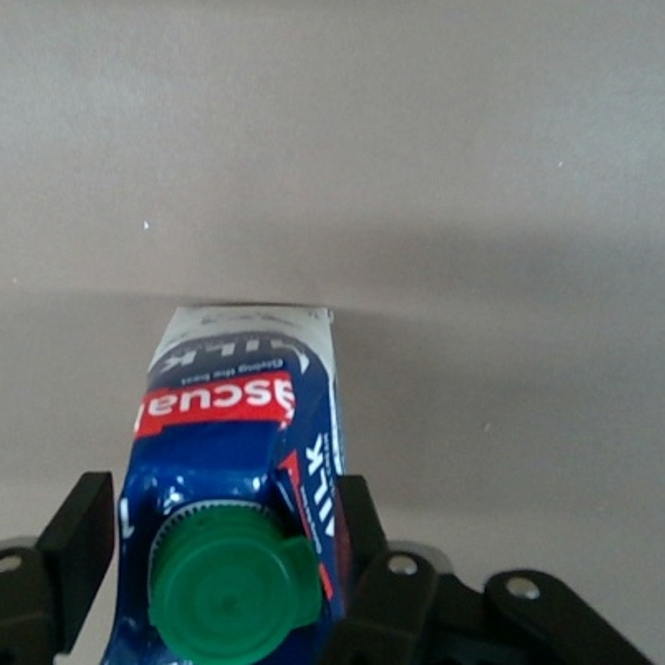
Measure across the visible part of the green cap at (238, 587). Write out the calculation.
Real span ≈ 3.5 cm
Opposite edges: (151, 587), (320, 587)
Apparent span = 320 − 151 = 169 px
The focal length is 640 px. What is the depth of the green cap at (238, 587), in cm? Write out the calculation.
Depth = focal length × real span ÷ apparent span = 640 × 3.5 ÷ 169 = 13.3 cm
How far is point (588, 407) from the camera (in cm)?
32.5
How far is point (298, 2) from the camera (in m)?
0.293
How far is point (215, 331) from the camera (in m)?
0.268
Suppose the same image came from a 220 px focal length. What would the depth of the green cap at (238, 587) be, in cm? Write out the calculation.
Depth = focal length × real span ÷ apparent span = 220 × 3.5 ÷ 169 = 4.6 cm
